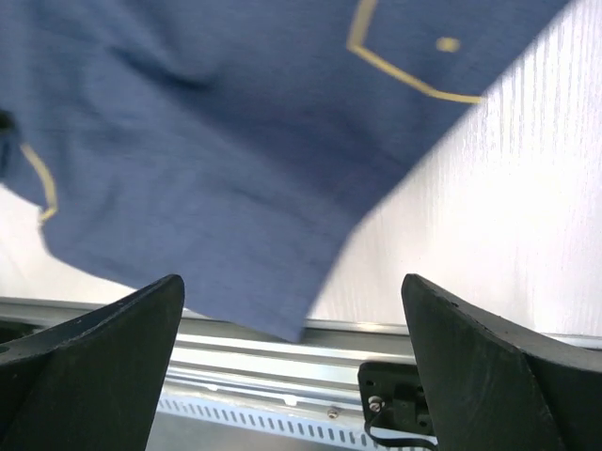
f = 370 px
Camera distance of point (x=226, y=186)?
Approx. 0.263 m
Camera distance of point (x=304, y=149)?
Approx. 0.232 m
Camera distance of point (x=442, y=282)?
Approx. 0.250 m
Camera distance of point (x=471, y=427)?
Approx. 0.091 m
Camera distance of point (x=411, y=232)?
Approx. 0.239 m
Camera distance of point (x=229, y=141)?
Approx. 0.245 m
